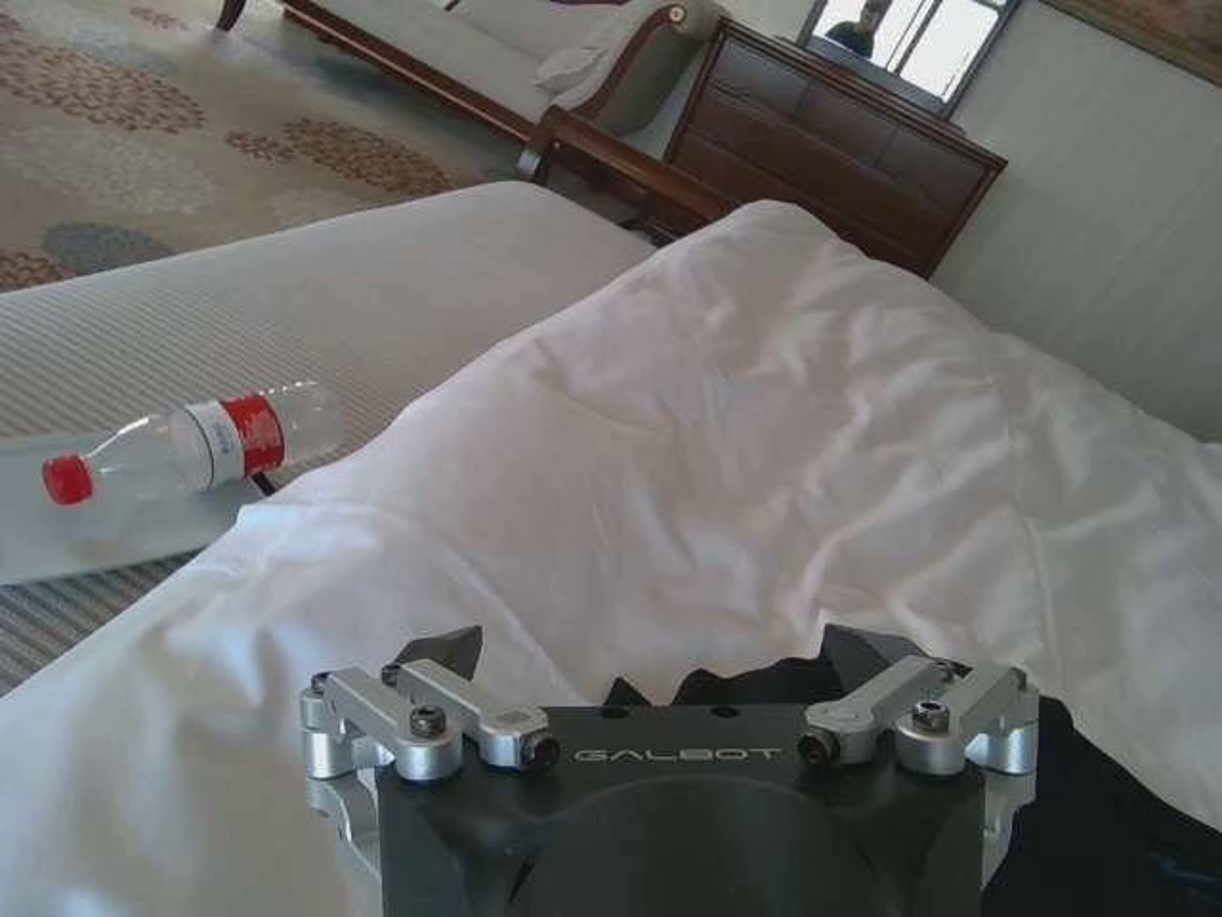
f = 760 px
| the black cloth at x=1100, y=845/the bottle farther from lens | The bottle. |
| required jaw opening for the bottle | 0.06 m. |
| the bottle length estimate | 0.22 m. |
